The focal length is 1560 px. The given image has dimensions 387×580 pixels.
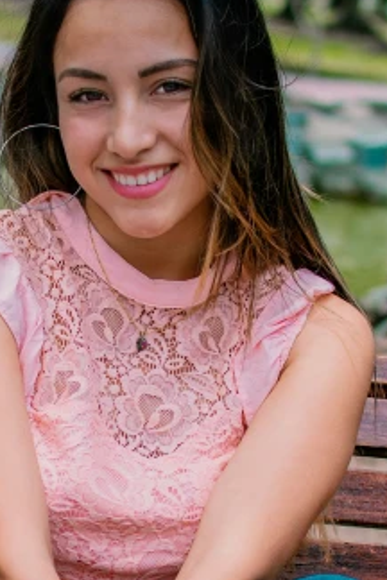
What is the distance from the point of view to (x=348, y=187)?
14129mm

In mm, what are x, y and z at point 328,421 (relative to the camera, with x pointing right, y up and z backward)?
(184, -179, -2116)

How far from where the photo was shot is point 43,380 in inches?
87.3

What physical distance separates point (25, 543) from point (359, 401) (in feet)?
1.72

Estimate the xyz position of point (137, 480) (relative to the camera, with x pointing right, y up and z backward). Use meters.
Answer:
(-0.08, -0.26, -2.15)

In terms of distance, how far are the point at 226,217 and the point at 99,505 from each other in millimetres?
465

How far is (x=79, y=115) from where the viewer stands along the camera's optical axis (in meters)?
2.20

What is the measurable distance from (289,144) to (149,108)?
0.29m

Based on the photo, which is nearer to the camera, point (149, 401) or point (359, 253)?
point (149, 401)

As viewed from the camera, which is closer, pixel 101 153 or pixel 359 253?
pixel 101 153

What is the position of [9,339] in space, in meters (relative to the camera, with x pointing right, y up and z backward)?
(-0.25, -0.07, -2.15)

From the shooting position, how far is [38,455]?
7.12 feet

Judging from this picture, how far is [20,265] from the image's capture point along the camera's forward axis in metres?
2.24

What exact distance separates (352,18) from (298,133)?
18630 millimetres

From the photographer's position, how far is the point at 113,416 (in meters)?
2.20

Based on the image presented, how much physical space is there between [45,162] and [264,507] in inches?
27.2

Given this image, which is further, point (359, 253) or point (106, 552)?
point (359, 253)

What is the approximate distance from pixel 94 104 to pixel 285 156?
297 millimetres

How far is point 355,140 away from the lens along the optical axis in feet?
46.4

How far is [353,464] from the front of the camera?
2.69 meters

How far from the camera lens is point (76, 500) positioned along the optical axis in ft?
6.96
